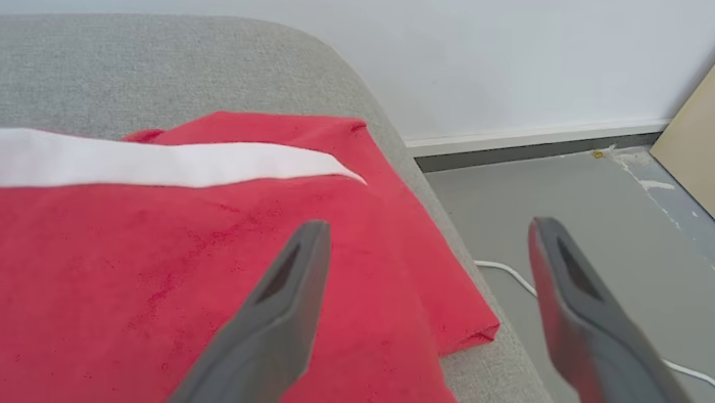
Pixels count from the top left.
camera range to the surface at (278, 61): 40 cm
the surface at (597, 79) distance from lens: 75 cm
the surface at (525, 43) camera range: 66 cm
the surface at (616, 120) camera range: 83 cm
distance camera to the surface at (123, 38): 37 cm
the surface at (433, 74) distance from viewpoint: 66 cm
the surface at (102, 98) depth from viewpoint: 31 cm
